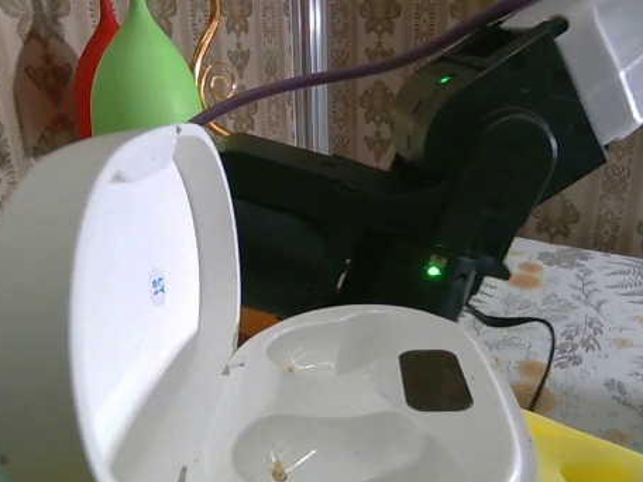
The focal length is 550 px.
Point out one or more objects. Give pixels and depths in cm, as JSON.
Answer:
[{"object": "charging case", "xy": [365, 462], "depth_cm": 5.9}]

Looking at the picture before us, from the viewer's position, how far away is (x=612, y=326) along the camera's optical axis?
0.52 meters

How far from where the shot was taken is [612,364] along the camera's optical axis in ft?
1.53

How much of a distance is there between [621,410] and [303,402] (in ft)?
1.40

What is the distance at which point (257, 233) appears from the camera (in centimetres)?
21.4

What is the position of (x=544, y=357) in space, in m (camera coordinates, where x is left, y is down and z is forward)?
(-0.200, 0.104, 0.480)

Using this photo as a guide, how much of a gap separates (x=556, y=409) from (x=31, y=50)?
1.815 feet

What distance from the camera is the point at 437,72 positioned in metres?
0.23

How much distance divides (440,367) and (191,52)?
0.68 metres

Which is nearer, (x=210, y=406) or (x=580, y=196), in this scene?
(x=210, y=406)

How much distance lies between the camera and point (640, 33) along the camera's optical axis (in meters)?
0.20

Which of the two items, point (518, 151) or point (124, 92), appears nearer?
point (518, 151)

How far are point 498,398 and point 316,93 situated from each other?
2.786ft

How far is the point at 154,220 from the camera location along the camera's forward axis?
0.08 metres

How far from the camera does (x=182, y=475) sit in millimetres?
62

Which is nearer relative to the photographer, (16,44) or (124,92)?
(124,92)

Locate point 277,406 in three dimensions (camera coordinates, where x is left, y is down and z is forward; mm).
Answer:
(5, 21, 69)

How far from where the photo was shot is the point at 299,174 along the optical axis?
0.696 feet
